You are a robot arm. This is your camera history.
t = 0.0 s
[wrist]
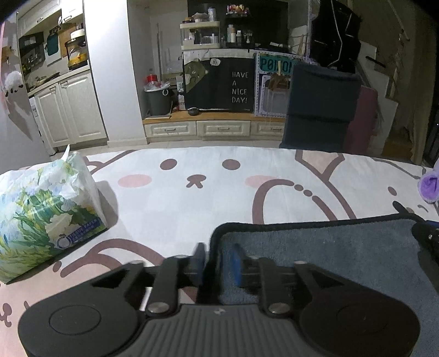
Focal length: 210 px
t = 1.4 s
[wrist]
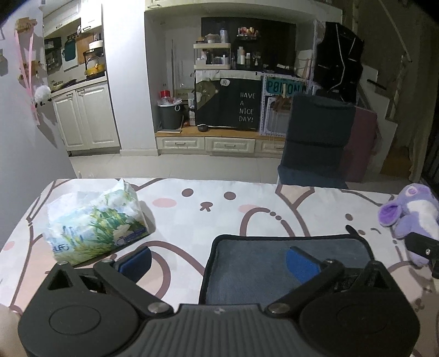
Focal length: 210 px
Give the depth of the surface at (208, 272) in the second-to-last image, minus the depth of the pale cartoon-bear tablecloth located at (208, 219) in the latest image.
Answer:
-0.22 metres.
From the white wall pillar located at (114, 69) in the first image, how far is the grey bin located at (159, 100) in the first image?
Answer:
0.53 metres.
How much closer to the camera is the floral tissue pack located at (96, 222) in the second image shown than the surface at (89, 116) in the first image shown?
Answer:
1.41 metres.
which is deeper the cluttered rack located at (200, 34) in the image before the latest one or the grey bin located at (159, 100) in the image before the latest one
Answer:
The grey bin.
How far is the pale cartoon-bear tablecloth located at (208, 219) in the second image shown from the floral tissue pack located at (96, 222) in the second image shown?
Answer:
0.19 metres.
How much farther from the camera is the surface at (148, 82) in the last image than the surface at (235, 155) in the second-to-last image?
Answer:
1.28 metres.
